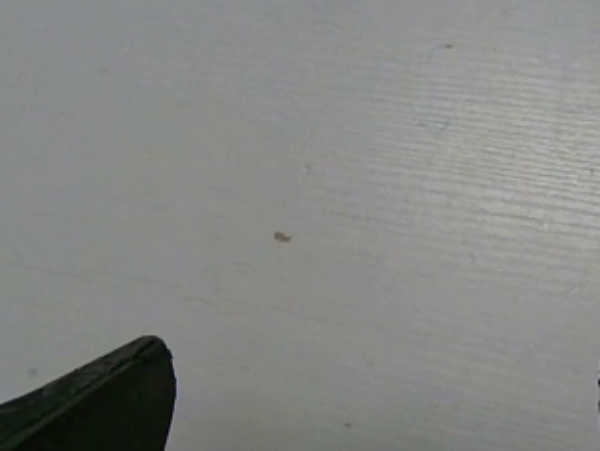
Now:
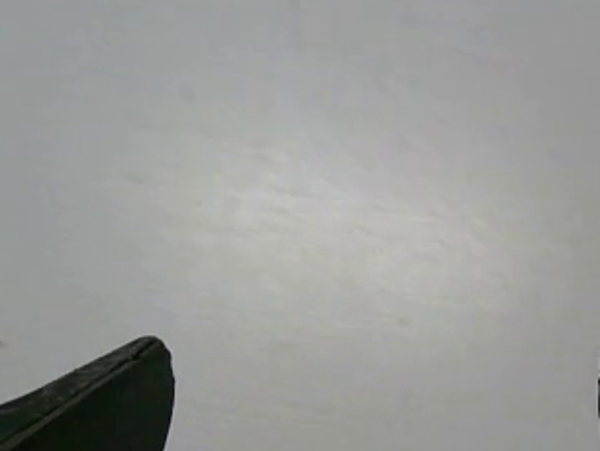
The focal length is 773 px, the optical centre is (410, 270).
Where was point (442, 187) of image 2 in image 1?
out of view
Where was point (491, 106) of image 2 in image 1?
out of view
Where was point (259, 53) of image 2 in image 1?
out of view
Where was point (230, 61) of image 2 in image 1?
out of view
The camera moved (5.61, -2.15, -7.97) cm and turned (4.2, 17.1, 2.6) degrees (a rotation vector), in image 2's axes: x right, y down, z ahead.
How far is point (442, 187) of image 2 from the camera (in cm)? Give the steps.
Match in image 1: out of view, so can't triangulate
Estimated depth ≈ 40.7 cm
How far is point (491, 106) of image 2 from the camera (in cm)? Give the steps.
Match in image 1: out of view, so can't triangulate
Estimated depth ≈ 41.8 cm
